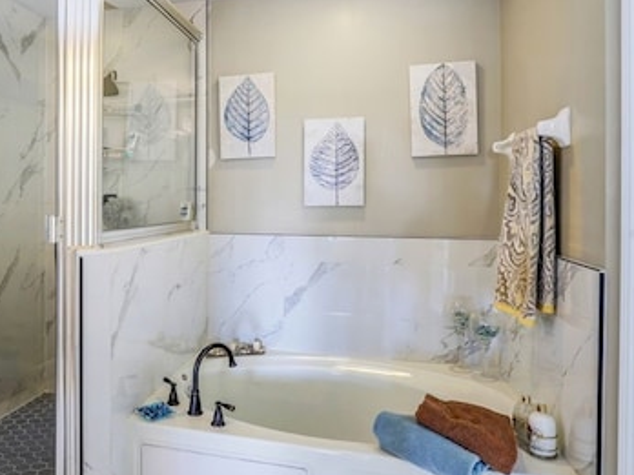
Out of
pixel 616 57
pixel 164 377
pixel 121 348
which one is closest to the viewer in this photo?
pixel 616 57

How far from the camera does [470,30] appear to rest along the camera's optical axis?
8.57 feet

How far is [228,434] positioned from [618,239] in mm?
1453

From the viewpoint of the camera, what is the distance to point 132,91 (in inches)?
82.0

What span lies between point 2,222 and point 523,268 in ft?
7.35

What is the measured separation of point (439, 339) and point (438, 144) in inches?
40.6

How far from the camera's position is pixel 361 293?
8.96 feet

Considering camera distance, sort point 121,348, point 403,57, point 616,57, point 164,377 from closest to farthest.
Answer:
point 616,57
point 121,348
point 164,377
point 403,57

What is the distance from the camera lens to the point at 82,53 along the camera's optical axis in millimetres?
1667

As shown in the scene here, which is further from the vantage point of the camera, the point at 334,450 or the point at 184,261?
the point at 184,261

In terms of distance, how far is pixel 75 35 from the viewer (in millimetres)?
1650

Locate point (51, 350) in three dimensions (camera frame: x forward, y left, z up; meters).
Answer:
(1.72, 1.05, -0.45)

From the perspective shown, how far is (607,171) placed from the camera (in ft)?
5.14

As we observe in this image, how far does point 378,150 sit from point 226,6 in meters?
1.24

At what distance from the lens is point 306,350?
277 centimetres

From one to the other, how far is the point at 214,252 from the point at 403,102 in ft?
4.46

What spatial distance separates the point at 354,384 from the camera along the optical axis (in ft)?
8.50

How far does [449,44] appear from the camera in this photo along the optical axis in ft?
8.61

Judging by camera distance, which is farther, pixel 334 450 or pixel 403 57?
pixel 403 57

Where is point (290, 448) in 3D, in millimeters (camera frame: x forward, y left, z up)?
(1830, 120, -785)

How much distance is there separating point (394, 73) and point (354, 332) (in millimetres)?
1437

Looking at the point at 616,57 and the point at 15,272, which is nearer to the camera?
the point at 616,57

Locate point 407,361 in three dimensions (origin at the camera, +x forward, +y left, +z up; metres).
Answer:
(2.73, -0.44, -0.65)
